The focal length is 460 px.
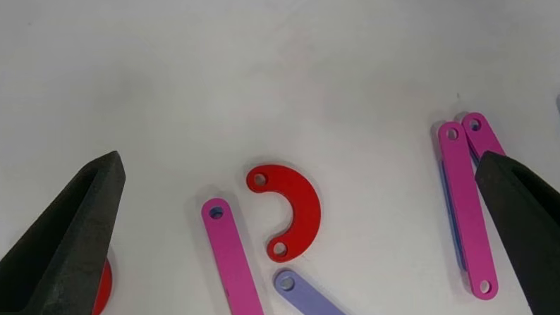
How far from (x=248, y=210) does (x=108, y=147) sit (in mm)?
106

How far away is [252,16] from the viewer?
0.342 meters

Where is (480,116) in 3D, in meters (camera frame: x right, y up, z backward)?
(0.149, 0.030, -0.342)

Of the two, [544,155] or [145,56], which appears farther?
[544,155]

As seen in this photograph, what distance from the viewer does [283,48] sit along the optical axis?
13.43 inches

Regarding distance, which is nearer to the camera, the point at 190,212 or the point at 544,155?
the point at 190,212

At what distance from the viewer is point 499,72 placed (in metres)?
0.363

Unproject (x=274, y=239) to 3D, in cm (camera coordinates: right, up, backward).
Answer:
(-0.4, -5.7, -31.3)

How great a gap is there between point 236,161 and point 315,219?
69 mm

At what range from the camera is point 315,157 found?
0.330 meters

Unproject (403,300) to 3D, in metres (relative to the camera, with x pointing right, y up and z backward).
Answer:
(0.088, -0.103, -0.322)

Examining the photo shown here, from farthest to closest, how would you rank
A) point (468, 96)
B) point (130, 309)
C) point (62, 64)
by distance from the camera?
point (468, 96), point (62, 64), point (130, 309)

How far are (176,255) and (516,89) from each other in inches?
11.33

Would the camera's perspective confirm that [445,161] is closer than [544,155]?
Yes

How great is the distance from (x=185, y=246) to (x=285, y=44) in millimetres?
163

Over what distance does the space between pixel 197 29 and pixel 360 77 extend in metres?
0.125

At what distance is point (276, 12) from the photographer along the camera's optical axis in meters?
0.345

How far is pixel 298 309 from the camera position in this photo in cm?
30.6

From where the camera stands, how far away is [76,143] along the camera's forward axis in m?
0.308

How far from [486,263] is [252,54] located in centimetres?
22.6

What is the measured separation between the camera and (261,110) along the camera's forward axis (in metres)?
0.330

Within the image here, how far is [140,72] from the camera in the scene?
323 mm

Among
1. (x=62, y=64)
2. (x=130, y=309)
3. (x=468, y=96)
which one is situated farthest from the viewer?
(x=468, y=96)
